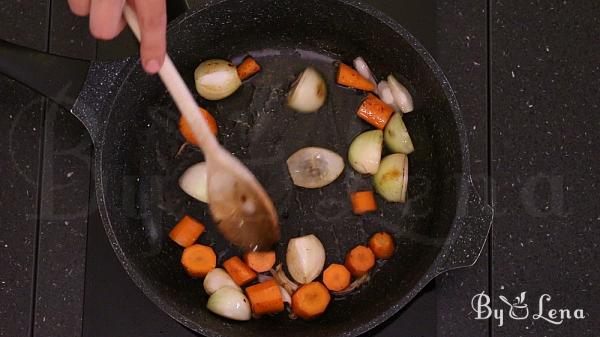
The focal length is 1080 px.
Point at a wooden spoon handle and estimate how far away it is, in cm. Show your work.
Pixel: (179, 93)
Opposite edges: (125, 5), (215, 151)
Apparent size = √((215 - 125)² + (151 - 5)²) = 172 px
Actual size ≈ 12.0 cm
Depth = focal length × actual size / apparent size = 1080 × 12.0 / 172 = 75.3 cm
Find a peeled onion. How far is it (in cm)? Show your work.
Pixel: (314, 167)
Opposite edges: (288, 169), (343, 165)
Apparent size = √((343 - 288)² + (169 - 165)²) = 55 px
Actual size ≈ 4.4 cm
Depth = focal length × actual size / apparent size = 1080 × 4.4 / 55 = 86.4 cm
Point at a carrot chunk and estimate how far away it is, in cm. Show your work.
Pixel: (310, 300)
Opposite edges: (294, 313), (326, 288)
Apparent size = √((326 - 294)² + (313 - 288)²) = 41 px
Actual size ≈ 3.2 cm
Depth = focal length × actual size / apparent size = 1080 × 3.2 / 41 = 84.3 cm
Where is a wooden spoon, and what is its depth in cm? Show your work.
Pixel: (224, 171)
Opposite edges: (126, 5), (266, 249)
Apparent size = √((266 - 126)² + (249 - 5)²) = 281 px
Actual size ≈ 21.5 cm
Depth = focal length × actual size / apparent size = 1080 × 21.5 / 281 = 82.6 cm
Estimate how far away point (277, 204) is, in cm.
86.8
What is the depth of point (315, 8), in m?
0.86
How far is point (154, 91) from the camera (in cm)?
87.5
